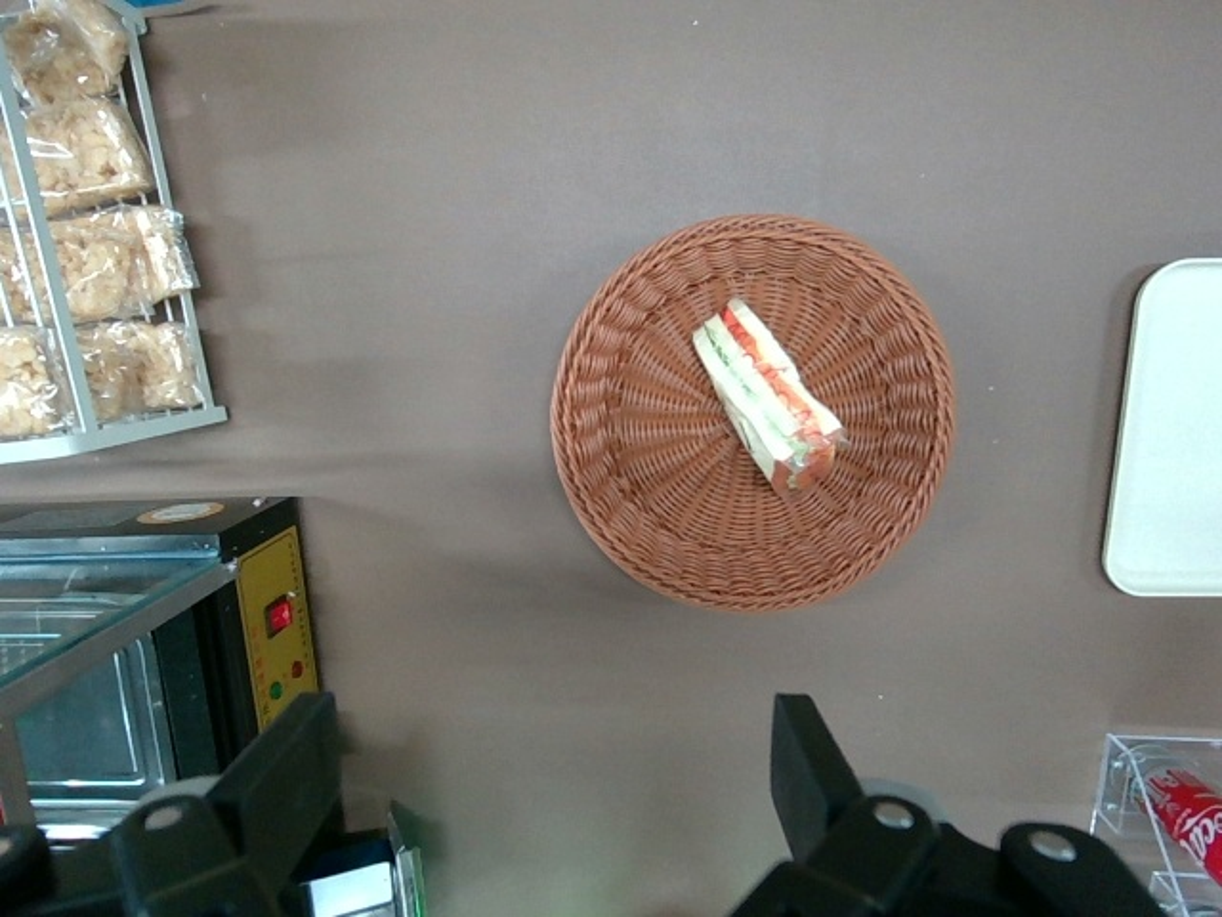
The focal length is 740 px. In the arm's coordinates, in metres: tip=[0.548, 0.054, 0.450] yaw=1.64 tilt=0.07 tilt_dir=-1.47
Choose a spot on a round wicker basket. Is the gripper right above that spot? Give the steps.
Round wicker basket: pixel (629, 440)
Going straight down, the gripper lands at: (635, 441)
Error right in the image ≈ -0.005 m
Error up in the image ≈ 0.000 m
Image right, in the arm's axes = (cos(yaw), sin(yaw)) = (cos(1.64), sin(1.64)) = (-0.069, 0.998)
Image up, in the arm's axes = (-sin(yaw), cos(yaw)) = (-0.998, -0.069)
Move = error right * image right + error up * image up = -0.005 * (-0.069, 0.998) + 0.000 * (-0.998, -0.069) = (0.000, -0.005) m
Target = tip + move = (0.548, 0.054) + (0.000, -0.005) = (0.548, 0.049) m
Distance to move = sqrt(0.000^2 + (-0.005)^2) = 0.005 m
Lined up (within 0.02 m)? 0.005 < 0.02, so yes
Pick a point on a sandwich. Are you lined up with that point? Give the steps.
Sandwich: pixel (766, 394)
Going straight down, the gripper lands at: (635, 441)
Error right in the image ≈ 0.091 m
Error up in the image ≈ 0.044 m
Image right, in the arm's axes = (cos(yaw), sin(yaw)) = (cos(1.64), sin(1.64)) = (-0.069, 0.998)
Image up, in the arm's axes = (-sin(yaw), cos(yaw)) = (-0.998, -0.069)
Move = error right * image right + error up * image up = 0.091 * (-0.069, 0.998) + 0.044 * (-0.998, -0.069) = (-0.050, 0.088) m
Target = tip + move = (0.548, 0.054) + (-0.050, 0.088) = (0.498, 0.142) m
Distance to move = sqrt((-0.050)^2 + 0.088^2) = 0.101 m
Lined up (within 0.02 m)? 0.101 >= 0.02, so no
